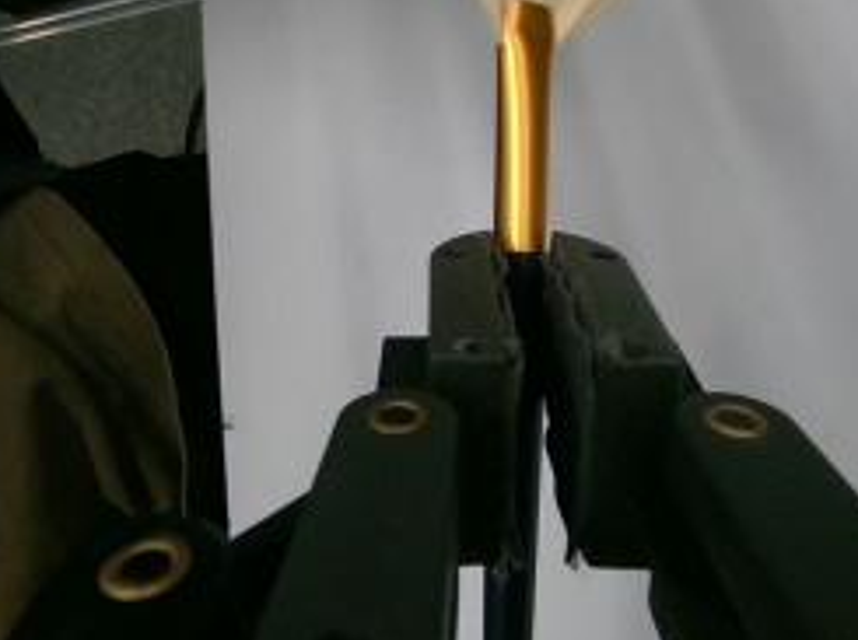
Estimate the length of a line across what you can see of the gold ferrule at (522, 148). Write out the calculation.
Real size ~ 3.0 cm
Edge pixels: (520, 253), (526, 1)
Size in the image = sqrt((526 - 520)**2 + (253 - 1)**2) = 252 px
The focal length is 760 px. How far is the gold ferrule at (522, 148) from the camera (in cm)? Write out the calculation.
Distance = focal length * real size / size in the image = 760 * 3.0 / 252 = 9.0 cm
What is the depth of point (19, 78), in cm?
116.3
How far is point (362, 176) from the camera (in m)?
0.237
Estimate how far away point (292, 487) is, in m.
0.198
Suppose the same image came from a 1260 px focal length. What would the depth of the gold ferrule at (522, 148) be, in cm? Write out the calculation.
Distance = focal length * real size / size in the image = 1260 * 3.0 / 252 = 15.0 cm
